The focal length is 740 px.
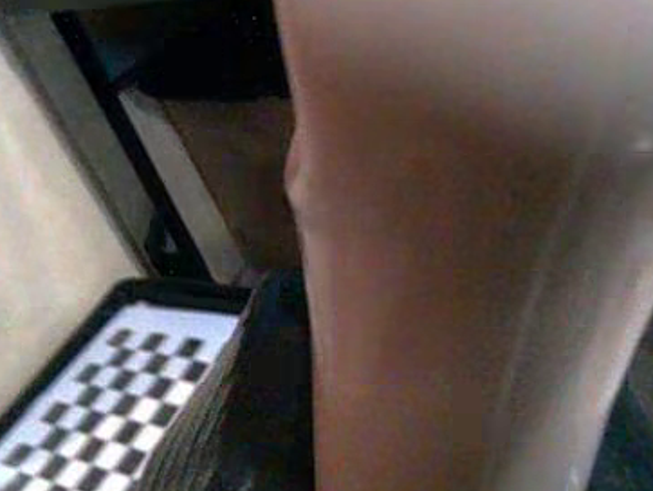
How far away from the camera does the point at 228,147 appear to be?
1.03m

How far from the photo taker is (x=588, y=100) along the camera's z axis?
5.1 cm

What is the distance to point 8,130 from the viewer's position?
85.3 cm

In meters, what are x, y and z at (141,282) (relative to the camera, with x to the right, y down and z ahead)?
(-0.239, 0.049, 0.958)

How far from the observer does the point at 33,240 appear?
90.0 centimetres

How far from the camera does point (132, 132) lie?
3.017 feet

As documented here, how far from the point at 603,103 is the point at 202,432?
0.04 meters

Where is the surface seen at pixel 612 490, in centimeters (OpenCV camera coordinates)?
(2.3, 2.0, 5.9)

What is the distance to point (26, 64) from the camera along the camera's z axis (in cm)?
85.0

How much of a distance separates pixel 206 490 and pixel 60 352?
909 mm

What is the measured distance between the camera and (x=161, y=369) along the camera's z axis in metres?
0.83

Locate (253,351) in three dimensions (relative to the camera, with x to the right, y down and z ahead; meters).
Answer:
(-0.007, 0.010, 0.070)

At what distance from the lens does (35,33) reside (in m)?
0.82

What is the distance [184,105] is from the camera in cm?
99.4

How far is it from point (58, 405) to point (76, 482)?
4.75 inches
